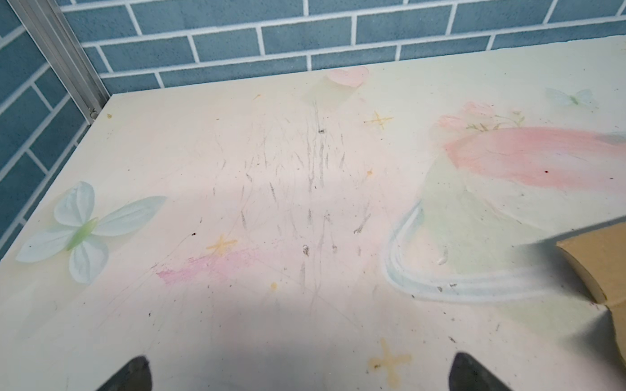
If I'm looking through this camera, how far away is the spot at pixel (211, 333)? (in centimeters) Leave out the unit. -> 19.1
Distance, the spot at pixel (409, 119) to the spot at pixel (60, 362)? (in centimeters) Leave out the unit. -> 34.0
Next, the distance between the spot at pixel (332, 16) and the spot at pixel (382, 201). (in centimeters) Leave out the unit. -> 26.5
